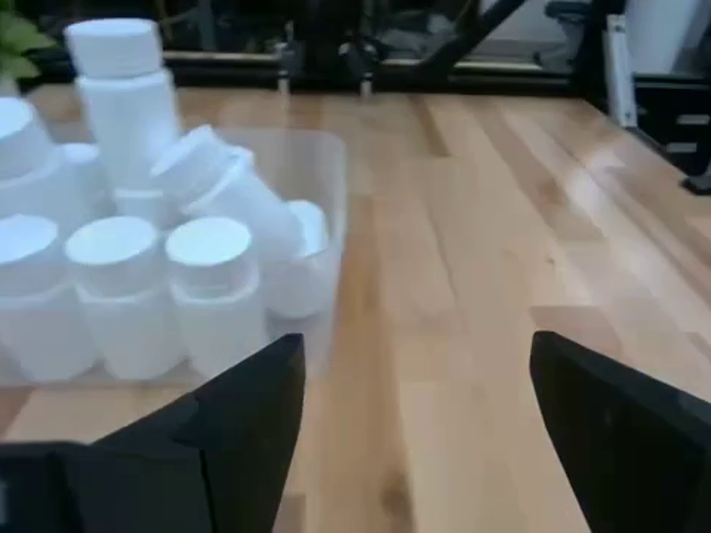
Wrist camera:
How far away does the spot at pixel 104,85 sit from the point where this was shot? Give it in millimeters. 203 millimeters from the camera.
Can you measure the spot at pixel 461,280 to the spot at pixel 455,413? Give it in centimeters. My estimate is 10.7 centimeters.
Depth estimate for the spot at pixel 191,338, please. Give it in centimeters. Close to 21.8 centimeters.
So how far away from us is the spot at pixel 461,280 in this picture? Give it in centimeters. Approximately 31.1 centimeters.
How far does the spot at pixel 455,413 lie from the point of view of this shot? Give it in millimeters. It's 226 millimeters away.
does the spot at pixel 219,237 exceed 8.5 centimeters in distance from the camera Yes.
